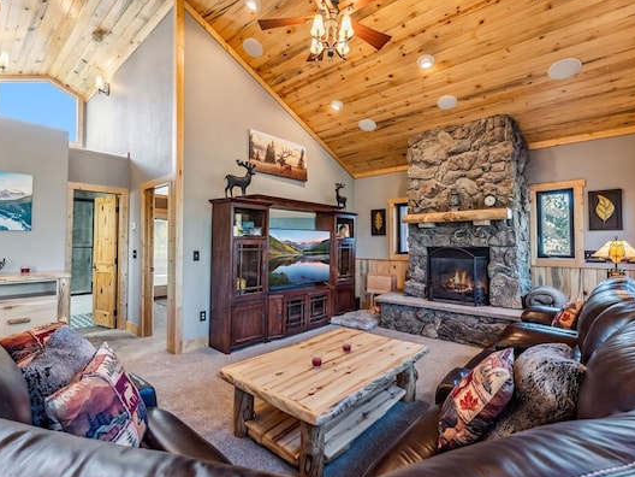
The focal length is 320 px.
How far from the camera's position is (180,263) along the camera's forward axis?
375 cm

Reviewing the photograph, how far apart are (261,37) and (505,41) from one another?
2854 millimetres

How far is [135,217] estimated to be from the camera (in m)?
4.57

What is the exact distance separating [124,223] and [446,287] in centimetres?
493

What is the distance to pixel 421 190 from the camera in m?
5.10

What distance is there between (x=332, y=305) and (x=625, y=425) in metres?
4.63

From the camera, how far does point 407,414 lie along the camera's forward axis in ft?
8.09

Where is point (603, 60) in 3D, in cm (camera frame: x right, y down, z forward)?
(300, -186, 356)

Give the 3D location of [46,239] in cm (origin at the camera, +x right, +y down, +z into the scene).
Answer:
(-325, 1, 363)

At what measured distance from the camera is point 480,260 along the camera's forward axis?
15.1 feet

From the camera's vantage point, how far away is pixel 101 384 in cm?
111

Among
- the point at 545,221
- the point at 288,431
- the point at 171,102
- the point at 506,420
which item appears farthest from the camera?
the point at 545,221

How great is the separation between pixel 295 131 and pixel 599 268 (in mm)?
4712

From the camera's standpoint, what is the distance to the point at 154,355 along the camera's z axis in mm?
3595

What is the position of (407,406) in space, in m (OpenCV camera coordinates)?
(0.71, 1.36, 2.59)

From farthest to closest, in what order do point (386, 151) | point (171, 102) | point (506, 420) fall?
point (386, 151), point (171, 102), point (506, 420)

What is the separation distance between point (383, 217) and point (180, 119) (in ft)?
12.9

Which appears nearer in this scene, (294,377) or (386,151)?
(294,377)

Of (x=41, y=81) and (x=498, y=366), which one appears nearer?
(x=498, y=366)

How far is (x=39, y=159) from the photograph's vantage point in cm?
359

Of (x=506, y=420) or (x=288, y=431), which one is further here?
(x=288, y=431)

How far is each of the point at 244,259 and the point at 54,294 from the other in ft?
6.94

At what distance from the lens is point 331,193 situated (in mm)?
6118
